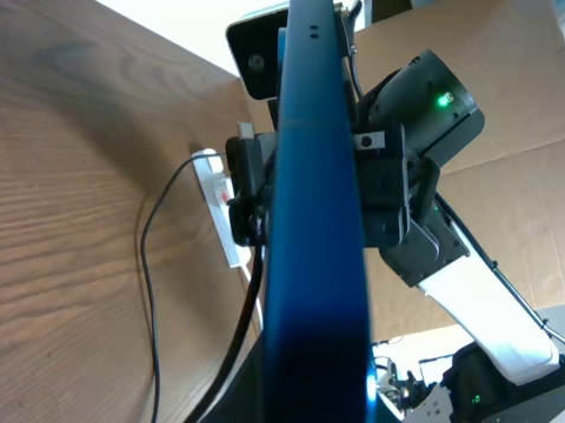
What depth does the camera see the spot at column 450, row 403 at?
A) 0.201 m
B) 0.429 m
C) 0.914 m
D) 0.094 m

B)

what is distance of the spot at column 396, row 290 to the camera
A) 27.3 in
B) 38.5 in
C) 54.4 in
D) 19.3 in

B)

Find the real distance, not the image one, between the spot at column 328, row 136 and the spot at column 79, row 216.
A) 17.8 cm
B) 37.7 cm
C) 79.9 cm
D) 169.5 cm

B)

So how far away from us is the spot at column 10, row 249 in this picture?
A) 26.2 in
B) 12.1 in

B)

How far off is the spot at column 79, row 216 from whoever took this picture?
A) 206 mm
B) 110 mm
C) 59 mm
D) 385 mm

D)

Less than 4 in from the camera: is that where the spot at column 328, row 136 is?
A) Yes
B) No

A)

